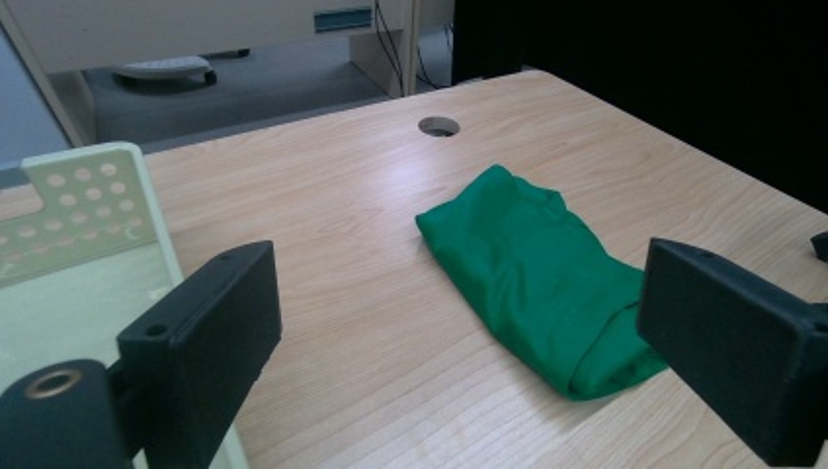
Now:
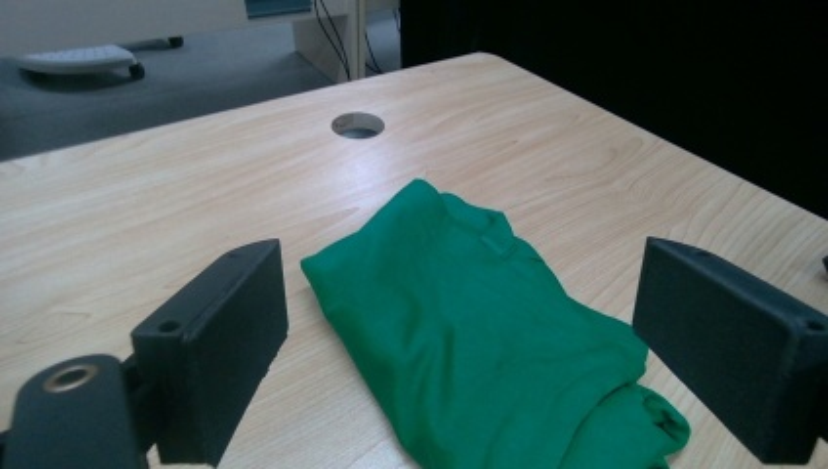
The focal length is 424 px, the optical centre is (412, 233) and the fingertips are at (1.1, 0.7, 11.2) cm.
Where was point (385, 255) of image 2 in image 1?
[476, 214]
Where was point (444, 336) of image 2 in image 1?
[518, 268]
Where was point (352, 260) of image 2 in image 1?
[453, 217]
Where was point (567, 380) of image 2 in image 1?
[603, 295]
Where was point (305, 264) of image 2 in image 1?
[419, 218]
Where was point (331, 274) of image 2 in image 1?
[438, 225]
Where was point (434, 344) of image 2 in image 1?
[512, 272]
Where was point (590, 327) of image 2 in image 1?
[621, 271]
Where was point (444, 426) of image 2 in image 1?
[521, 317]
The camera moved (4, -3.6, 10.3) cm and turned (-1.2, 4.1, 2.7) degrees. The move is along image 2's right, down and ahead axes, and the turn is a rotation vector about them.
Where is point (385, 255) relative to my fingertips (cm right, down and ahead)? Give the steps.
Match in image 1: (476, 214)
Lens distortion: small
Corrected for the turn = (476, 214) rotated by (1.2, -4.1, -2.7) degrees = (444, 203)
Disparity in x = 444 - 385 = 59 px
Pixels from centre = 444 - 412 = 32 px
Depth = (focal length * move right - pixels from centre * move ahead) / disparity = (424 * 4 - 32 * 10.3) / 59 = (1696 - 329.6) / 59 = 1366.4 / 59 = 23.2 cm
Right of the camera = (x - centre x) * depth / focal length = (385 - 412) * 23.2 / 424 = -1.5 cm
Down from the camera = (y - centre y) * depth / focal length = (255 - 233) * 23.2 / 424 = 1.2 cm
From the fingertips = (right, down, depth) - fingertips = (-1.5, 1.2, 23.2) - (1.1, 0.7, 11.2) = (-2.6, 0.5, 12.0) cm
Between the fingers? no
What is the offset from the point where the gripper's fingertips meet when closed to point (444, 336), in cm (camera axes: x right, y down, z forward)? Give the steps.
Match in image 1: (518, 268)
Lens distortion: small
Corrected for the turn = (518, 268) rotated by (1.2, -4.1, -2.7) degrees = (487, 254)
Disparity in y = 254 - 336 = -82 px
Pixels from centre = 254 - 233 = 21 px
Depth = (focal length * move down - pixels from centre * move ahead) / disparity = (424 * (-3.6) - 21 * 10.3) / (-82) = (-1526.4 - 216.3) / (-82) = -1742.7 / (-82) = 21.3 cm
Right of the camera = (x - centre x) * depth / focal length = (444 - 412) * 21.3 / 424 = 1.6 cm
Down from the camera = (y - centre y) * depth / focal length = (336 - 233) * 21.3 / 424 = 5.2 cm
From the fingertips = (right, down, depth) - fingertips = (1.6, 5.2, 21.3) - (1.1, 0.7, 11.2) = (0.5, 4.5, 10.1) cm
Between the fingers? no
